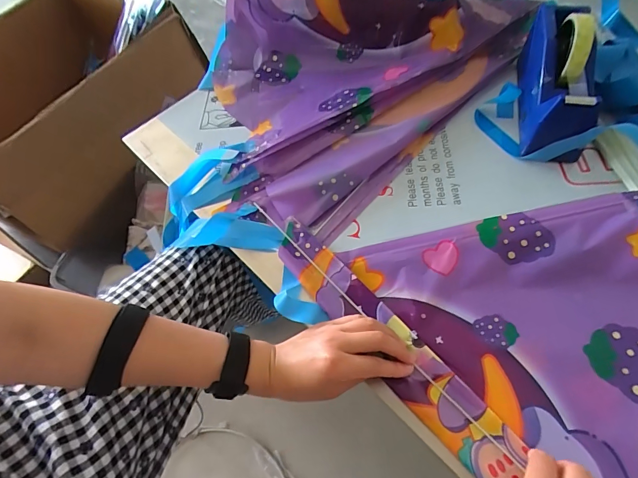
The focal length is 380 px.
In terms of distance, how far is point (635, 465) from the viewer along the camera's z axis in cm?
32.6

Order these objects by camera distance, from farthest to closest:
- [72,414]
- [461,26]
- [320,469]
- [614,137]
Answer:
[320,469] → [461,26] → [614,137] → [72,414]

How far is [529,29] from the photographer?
1.785 feet

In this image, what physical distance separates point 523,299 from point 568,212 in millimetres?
125

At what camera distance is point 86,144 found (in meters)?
0.953

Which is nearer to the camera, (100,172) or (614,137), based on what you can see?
(614,137)

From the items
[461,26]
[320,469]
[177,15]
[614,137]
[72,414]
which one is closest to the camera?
[72,414]

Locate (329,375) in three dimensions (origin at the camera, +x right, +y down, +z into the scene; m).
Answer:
(0.010, 0.124, 0.348)

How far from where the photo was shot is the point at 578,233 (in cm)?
41.9

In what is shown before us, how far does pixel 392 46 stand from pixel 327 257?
14.08 inches

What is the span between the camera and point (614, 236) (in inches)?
16.15

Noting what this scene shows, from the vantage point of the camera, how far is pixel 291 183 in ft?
1.644

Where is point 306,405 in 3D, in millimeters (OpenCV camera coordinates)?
(-24, 339, 783)

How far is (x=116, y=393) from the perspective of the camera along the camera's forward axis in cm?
38.5

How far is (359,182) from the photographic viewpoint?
1.616ft

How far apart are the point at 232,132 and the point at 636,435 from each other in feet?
1.956

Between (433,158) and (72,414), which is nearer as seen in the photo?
(72,414)

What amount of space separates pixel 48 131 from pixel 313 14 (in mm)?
758

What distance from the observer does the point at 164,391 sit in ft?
1.373

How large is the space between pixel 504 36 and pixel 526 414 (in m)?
0.524

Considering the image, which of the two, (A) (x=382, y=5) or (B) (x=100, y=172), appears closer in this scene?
(A) (x=382, y=5)

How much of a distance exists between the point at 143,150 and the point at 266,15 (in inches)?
11.28

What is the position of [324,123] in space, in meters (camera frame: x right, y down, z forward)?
(0.008, -0.163, 0.526)
